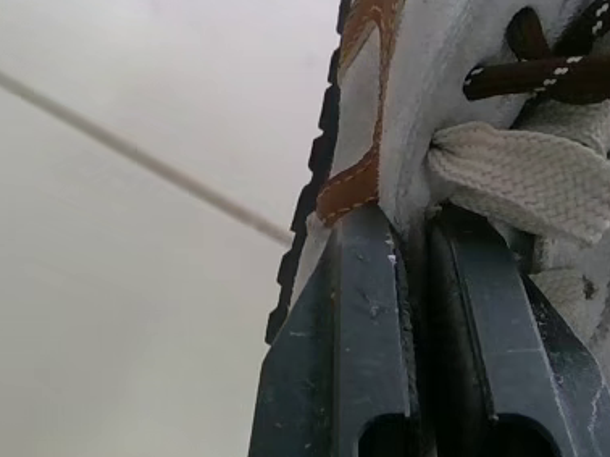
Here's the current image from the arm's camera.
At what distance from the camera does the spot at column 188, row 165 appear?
Looks like 18.9 cm.
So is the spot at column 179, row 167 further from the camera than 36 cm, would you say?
No.
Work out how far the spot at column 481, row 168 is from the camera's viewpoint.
8.5 cm or so.
